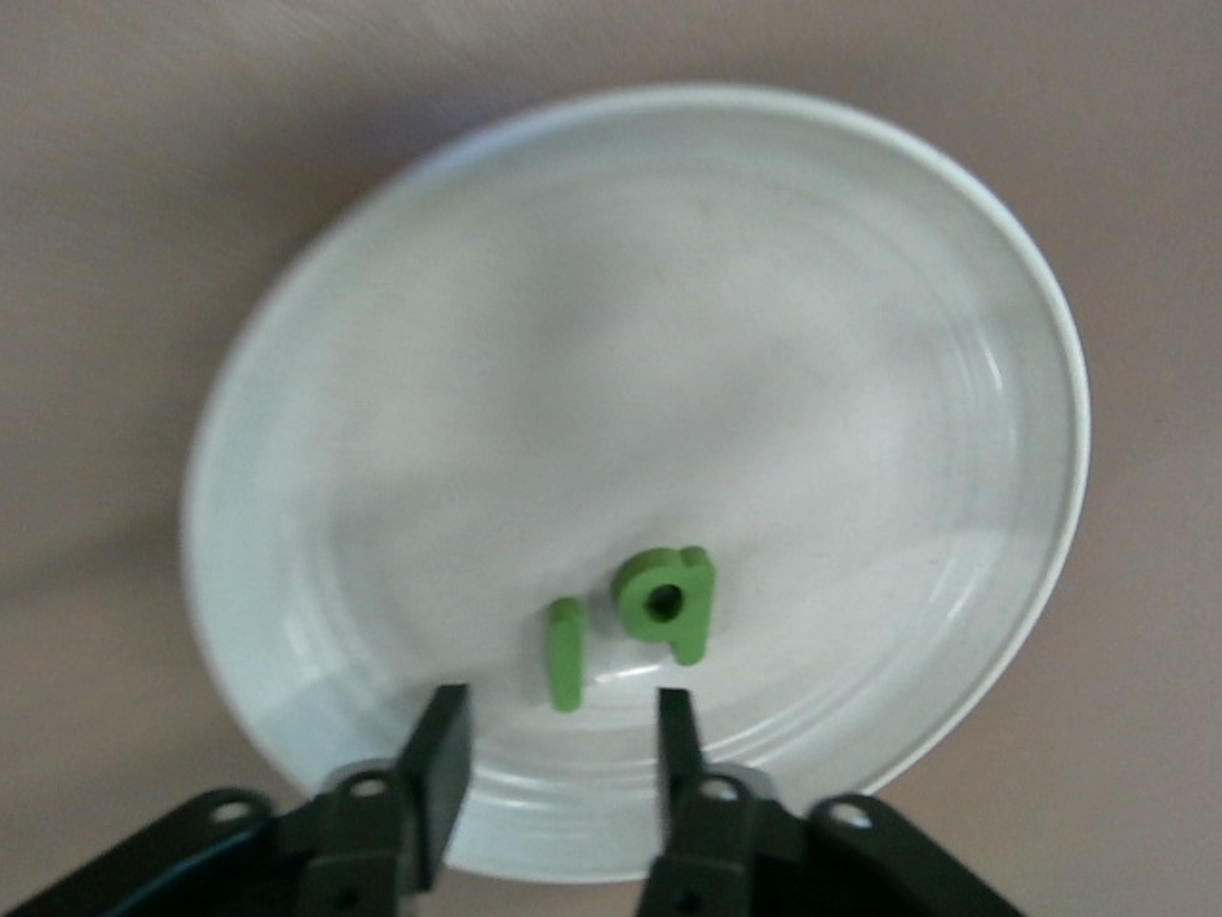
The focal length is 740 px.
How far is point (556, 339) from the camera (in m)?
0.16
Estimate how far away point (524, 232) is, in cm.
14.4
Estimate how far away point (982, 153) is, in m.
0.16
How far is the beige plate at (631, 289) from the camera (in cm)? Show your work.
True size ~ 18.8 cm
Edge pixels: (199, 638), (1069, 316)
Size in pixels = sqrt((1069 - 199)**2 + (638 - 316)**2) = 928 px
Depth = focal length * true size / size in pixels = 740 * 18.8 / 928 = 15.0 cm
